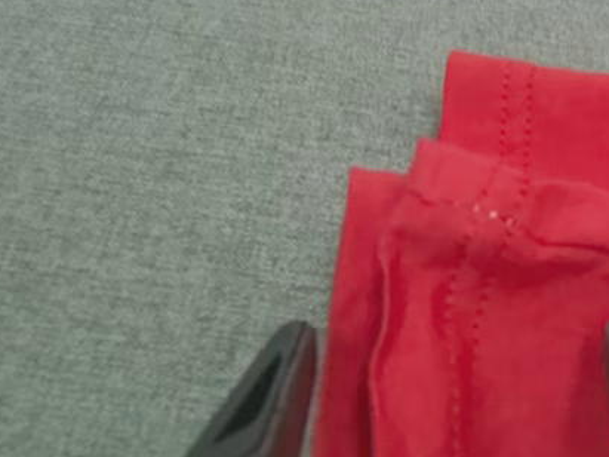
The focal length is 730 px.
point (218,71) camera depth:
16.4 cm
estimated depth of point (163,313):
12.6 cm
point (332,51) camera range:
17.0 cm
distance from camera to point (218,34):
17.2 cm
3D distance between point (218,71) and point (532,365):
9.6 cm
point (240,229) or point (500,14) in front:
point (240,229)
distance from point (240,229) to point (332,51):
5.6 cm
